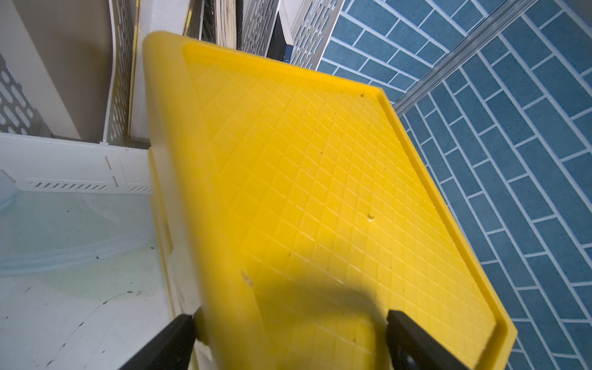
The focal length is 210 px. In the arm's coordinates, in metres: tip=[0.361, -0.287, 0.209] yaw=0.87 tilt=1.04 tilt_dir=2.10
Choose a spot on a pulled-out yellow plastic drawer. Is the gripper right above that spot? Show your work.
Pulled-out yellow plastic drawer: pixel (311, 235)
Where the gripper would land: (289, 315)
Offset right in the image: about 0.000 m
Offset up in the image: about 0.030 m
Image right, in the arm's axes = (cos(yaw), sin(yaw)) = (cos(0.87), sin(0.87)) = (0.645, 0.764)
Image up, in the arm's axes = (-sin(yaw), cos(yaw)) = (-0.764, 0.645)
Move = offset right * image right + offset up * image up = 0.000 * (0.645, 0.764) + 0.030 * (-0.764, 0.645) = (-0.023, 0.019) m
Target = tip + move = (0.361, -0.287) + (-0.023, 0.019) = (0.338, -0.268) m
Distance to move = sqrt((-0.023)^2 + 0.019^2) = 0.030 m
Lined up (within 0.02 m)? 0.030 >= 0.02, so no
